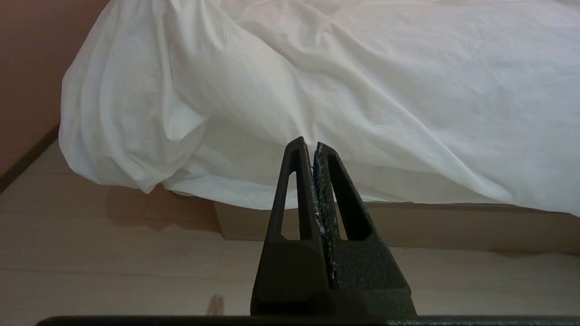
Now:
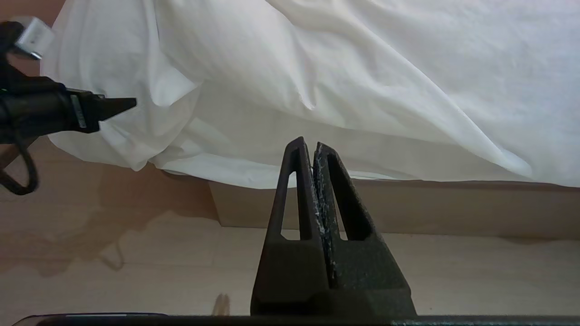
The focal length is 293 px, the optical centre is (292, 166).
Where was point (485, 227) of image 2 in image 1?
[474, 242]
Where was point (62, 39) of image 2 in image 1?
[84, 77]
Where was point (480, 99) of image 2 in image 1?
[463, 136]
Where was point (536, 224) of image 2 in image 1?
[522, 240]
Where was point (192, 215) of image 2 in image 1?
[196, 228]
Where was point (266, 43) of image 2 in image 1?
[270, 86]
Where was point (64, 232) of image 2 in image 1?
[73, 244]
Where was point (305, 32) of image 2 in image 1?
[305, 75]
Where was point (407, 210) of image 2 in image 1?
[400, 227]
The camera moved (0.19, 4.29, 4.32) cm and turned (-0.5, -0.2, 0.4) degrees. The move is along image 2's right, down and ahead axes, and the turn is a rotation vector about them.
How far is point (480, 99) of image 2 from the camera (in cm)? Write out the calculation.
In image 1: (463, 136)
Lens distortion: small
Without the rotation = (463, 136) rotated by (0.5, 0.2, -0.4) degrees = (464, 132)
Parallax in y = 132 - 99 = 33 px
Pixels from centre = 132 - 166 = -34 px
Depth = (focal length * move down - pixels from centre * move ahead) / parallax = (293 * 4.29 - (-34) * 4.32) / 33 = (1256.97 - (-146.88)) / 33 = 1403.85 / 33 = 42.5 cm
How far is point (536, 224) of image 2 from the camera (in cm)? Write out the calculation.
In image 1: (522, 240)
Lens distortion: small
Without the rotation = (522, 240) rotated by (0.5, 0.2, -0.4) degrees = (524, 236)
Parallax in x = 524 - 536 = -12 px
Pixels from centre = 524 - 292 = 232 px
Depth = (focal length * move right - pixels from centre * move ahead) / parallax = (293 * 0.19 - 232 * 4.32) / (-12) = (55.67 - 1002.24) / (-12) = -946.57 / (-12) = 78.9 cm
